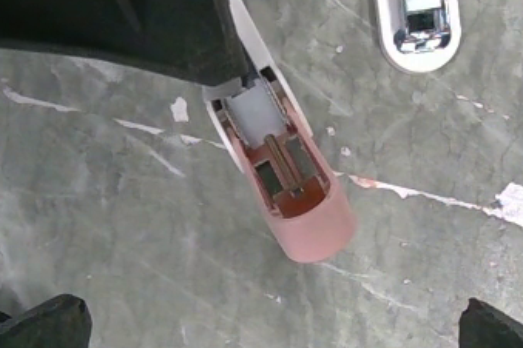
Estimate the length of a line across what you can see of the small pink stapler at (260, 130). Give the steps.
Actual span: about 2.7 cm
Endpoints: (227, 148), (301, 110)
Span in the image = sqrt((301 - 227)^2 + (148 - 110)^2) = 83 px
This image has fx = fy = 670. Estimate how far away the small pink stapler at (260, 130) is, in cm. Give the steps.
Depth = focal length * actual span / span in the image = 670 * 2.7 / 83 = 21.8 cm
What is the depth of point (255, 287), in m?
0.244
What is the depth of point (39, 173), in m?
0.239
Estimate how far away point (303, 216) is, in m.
0.172
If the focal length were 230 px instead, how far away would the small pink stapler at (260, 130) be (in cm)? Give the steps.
Depth = focal length * actual span / span in the image = 230 * 2.7 / 83 = 7.5 cm
